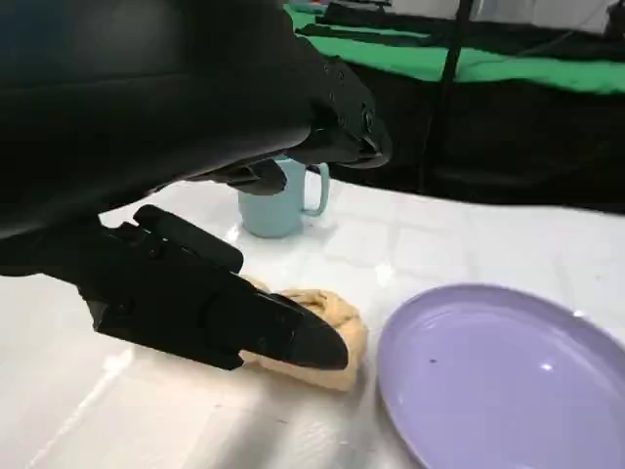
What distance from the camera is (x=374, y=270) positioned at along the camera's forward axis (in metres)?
0.411

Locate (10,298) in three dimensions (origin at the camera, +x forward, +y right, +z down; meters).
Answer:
(0.361, -0.292, 0.060)

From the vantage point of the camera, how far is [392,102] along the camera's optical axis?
857 millimetres

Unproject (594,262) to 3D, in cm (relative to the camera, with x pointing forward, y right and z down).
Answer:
(42.4, 30.8, 2.9)

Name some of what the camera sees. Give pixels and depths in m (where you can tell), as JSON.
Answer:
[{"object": "plate", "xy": [508, 381], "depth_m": 0.287}, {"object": "towel", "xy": [327, 311]}]

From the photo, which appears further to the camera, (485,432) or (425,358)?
(425,358)

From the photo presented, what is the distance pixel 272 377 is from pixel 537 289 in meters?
0.277

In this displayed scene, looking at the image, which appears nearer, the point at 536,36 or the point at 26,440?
the point at 26,440

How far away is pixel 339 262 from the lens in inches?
16.61

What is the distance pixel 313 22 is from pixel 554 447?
1167mm

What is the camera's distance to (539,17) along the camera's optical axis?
166.0 centimetres

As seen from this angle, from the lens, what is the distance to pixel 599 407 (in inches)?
10.56

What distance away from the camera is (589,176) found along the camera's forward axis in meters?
0.765

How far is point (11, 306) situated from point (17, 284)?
33 millimetres

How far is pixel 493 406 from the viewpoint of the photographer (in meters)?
0.270

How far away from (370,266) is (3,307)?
1.164 feet

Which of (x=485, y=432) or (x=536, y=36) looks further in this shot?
(x=536, y=36)

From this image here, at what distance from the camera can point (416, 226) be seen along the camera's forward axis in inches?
19.17
